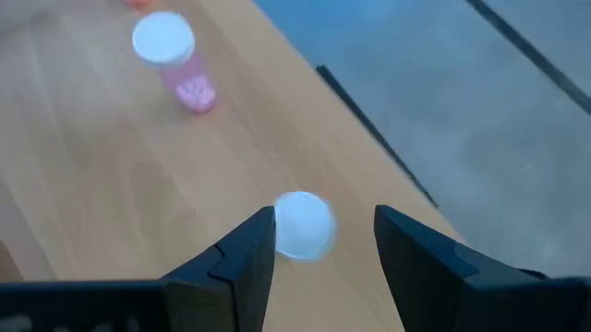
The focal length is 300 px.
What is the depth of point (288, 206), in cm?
11.9
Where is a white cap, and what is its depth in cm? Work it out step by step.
Location: (162, 38)
Opposite edges: (133, 43), (192, 34)
Span in the image = √((192 − 133)² + (43 − 34)²) = 60 px
Physical span ≈ 2.7 cm
Distance from the camera = focal length × physical span / span in the image = 300 × 2.7 / 60 = 13.5 cm
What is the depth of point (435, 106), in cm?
127.8
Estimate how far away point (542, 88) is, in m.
1.33
